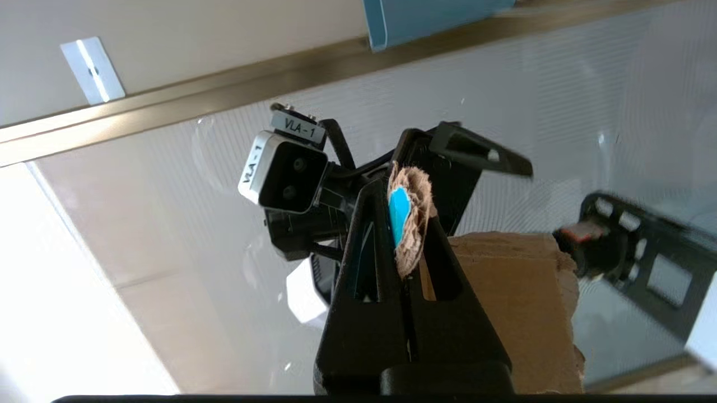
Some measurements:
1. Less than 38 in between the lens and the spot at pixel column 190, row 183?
yes
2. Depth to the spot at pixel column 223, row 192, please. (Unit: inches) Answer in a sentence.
The spot at pixel column 223, row 192 is at a depth of 25.7 in.
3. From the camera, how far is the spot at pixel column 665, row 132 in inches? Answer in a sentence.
The camera is separated from the spot at pixel column 665, row 132 by 30.5 in.
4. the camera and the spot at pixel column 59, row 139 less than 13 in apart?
no
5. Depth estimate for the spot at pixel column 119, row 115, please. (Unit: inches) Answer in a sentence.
The spot at pixel column 119, row 115 sits 22.5 in from the camera.
